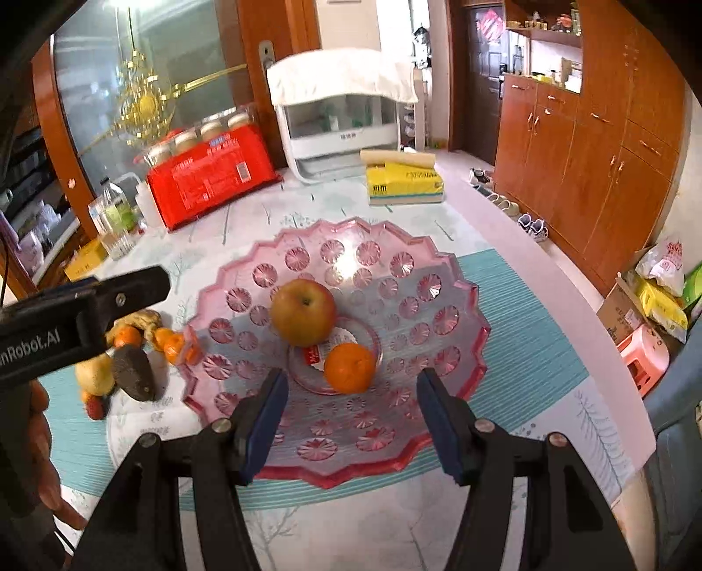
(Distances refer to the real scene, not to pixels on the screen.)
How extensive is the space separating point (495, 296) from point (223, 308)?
1.032 ft

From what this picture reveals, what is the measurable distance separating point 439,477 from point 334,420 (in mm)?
104

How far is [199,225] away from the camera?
19.63 inches

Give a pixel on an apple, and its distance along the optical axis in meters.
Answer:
(303, 312), 0.242 meters

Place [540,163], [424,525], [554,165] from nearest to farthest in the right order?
[424,525] < [554,165] < [540,163]

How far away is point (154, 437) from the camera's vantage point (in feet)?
0.20

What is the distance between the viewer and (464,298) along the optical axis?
0.22 metres

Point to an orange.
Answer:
[349, 366]

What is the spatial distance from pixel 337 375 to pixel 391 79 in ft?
1.76

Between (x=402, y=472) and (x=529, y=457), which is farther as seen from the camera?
(x=402, y=472)

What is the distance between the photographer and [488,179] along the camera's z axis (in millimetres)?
1962

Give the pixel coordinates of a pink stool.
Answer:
(645, 356)

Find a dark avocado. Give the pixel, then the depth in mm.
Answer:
(133, 374), 221 mm

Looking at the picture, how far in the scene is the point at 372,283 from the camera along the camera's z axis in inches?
11.85

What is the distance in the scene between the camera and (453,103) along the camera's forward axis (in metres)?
2.25

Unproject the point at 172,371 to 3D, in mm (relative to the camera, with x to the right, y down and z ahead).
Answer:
(-223, 86, 270)

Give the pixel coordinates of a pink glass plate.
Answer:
(438, 286)

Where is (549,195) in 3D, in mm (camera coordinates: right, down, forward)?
(1339, -724, 1345)

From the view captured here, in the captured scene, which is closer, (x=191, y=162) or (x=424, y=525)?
(x=424, y=525)

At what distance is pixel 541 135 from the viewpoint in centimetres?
118.0

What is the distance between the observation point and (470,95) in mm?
2117

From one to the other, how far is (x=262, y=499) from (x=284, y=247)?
10.58 inches
